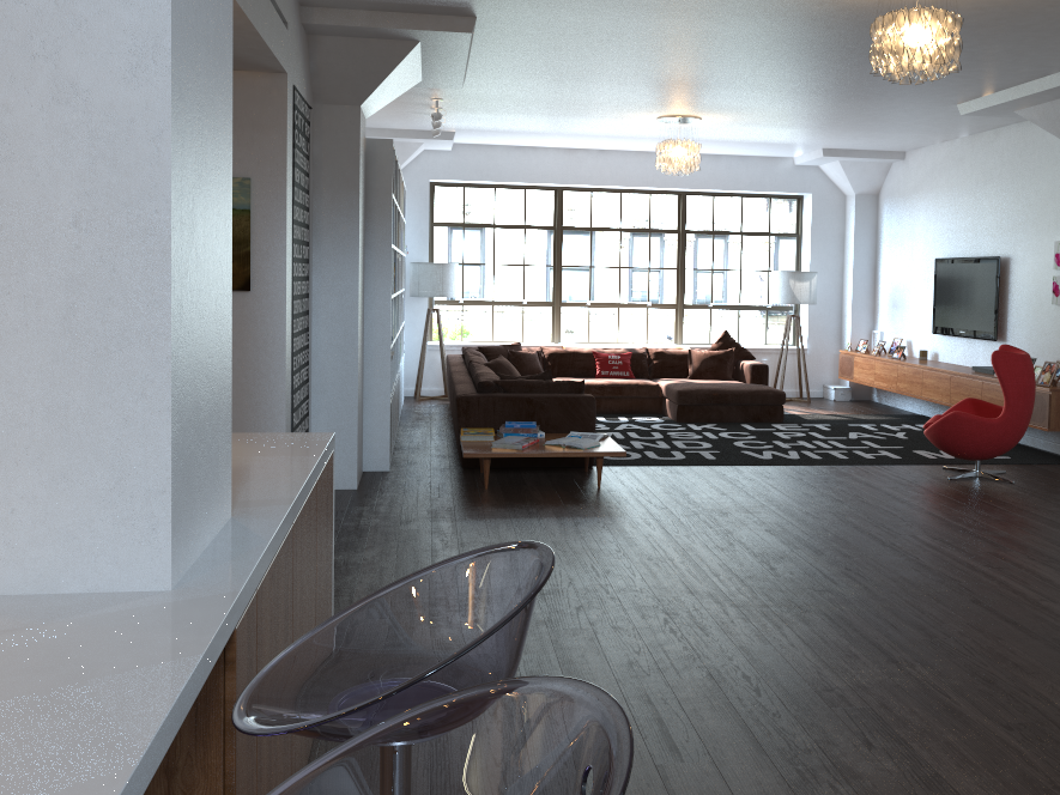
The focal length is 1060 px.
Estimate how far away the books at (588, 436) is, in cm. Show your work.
Opposite edges: (567, 436), (608, 437)
Actual size ≈ 29.8 cm
Apparent size = √((608 − 567)² + (437 − 436)²) = 41 px
Distance from the camera = focal length × actual size / apparent size = 1060 × 29.8 / 41 = 770.4 cm
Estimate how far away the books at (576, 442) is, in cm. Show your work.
Opposite edges: (546, 441), (600, 445)
Actual size ≈ 38.0 cm
Apparent size = √((600 − 546)² + (445 − 441)²) = 54 px
Distance from the camera = focal length × actual size / apparent size = 1060 × 38.0 / 54 = 745.9 cm
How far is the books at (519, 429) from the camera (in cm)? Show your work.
Opposite edges: (499, 430), (540, 430)
Actual size ≈ 29.8 cm
Apparent size = 540 − 499 = 41 px
Distance from the camera = focal length × actual size / apparent size = 1060 × 29.8 / 41 = 770.4 cm
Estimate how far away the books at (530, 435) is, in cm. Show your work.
Opposite edges: (499, 434), (545, 434)
Actual size ≈ 34.1 cm
Apparent size = 545 − 499 = 46 px
Distance from the camera = focal length × actual size / apparent size = 1060 × 34.1 / 46 = 785.8 cm
